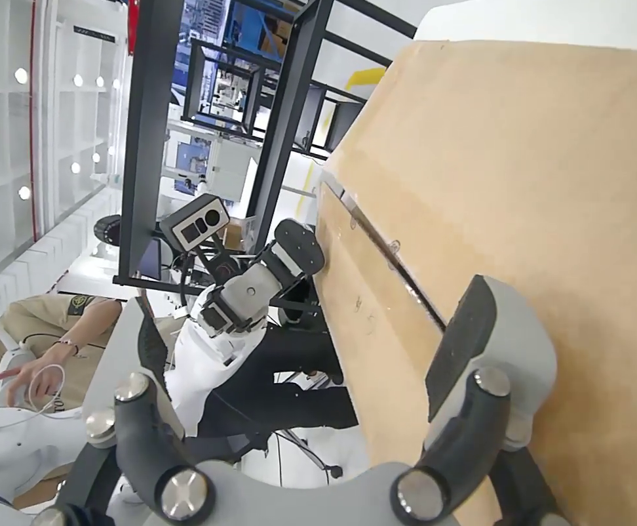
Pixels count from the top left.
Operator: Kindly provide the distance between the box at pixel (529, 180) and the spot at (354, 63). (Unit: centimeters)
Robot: Roughly 257.3 cm.
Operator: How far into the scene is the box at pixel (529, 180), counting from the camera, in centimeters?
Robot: Maybe 13.6 cm.
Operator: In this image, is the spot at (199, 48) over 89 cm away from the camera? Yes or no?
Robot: yes
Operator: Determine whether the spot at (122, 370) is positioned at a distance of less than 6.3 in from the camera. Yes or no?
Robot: yes
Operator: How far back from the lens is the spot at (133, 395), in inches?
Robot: 2.9 in.
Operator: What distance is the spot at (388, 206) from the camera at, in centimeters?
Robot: That's 22.5 cm.
